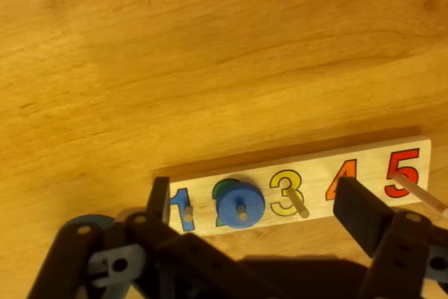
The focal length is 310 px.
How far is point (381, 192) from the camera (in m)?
0.246
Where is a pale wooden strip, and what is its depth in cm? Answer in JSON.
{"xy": [314, 168], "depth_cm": 23.9}
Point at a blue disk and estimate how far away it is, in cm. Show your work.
Location: (229, 206)
Endpoints: (215, 200), (264, 208)
Apparent size = √((264 - 215)² + (208 - 200)²) = 50 px
True size ≈ 3.9 cm
Depth = focal length × true size / apparent size = 310 × 3.9 / 50 = 24.2 cm
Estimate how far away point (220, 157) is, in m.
0.245
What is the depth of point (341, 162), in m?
0.238
